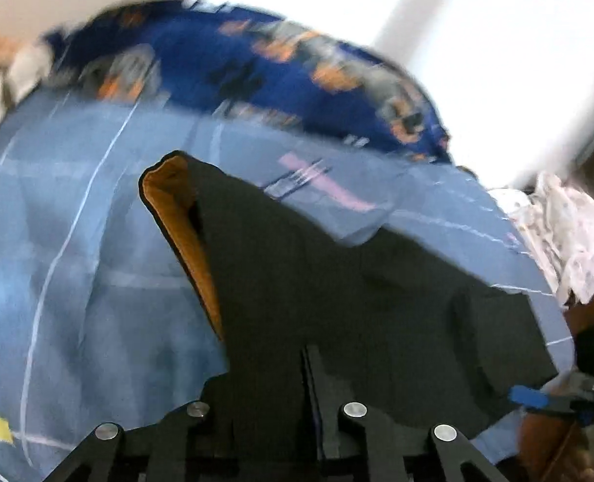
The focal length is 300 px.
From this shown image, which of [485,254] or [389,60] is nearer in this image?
[485,254]

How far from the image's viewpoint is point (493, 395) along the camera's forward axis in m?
0.239

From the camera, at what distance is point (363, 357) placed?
0.205m

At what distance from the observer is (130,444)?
57 mm

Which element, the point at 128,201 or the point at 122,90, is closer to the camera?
the point at 128,201

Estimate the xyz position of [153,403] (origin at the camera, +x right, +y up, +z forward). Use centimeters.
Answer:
(-8.1, -9.1, 13.7)

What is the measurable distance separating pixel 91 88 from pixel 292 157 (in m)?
0.314

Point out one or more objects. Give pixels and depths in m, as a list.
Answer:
- dark blue paw-print blanket (274, 66): 0.393 m
- blue bedsheet (30, 261): 0.141 m

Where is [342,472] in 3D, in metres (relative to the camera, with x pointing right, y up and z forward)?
(0.013, -0.059, 0.060)

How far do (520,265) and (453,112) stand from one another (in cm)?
47.2

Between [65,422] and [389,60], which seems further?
[389,60]

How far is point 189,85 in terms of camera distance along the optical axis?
14.15 inches

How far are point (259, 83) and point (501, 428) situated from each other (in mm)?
534

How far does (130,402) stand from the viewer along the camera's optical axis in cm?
13.1

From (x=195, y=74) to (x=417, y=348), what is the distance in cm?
42.5

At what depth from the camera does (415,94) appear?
21.67 inches

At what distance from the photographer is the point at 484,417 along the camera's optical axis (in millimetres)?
220

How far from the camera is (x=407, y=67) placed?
0.614 m
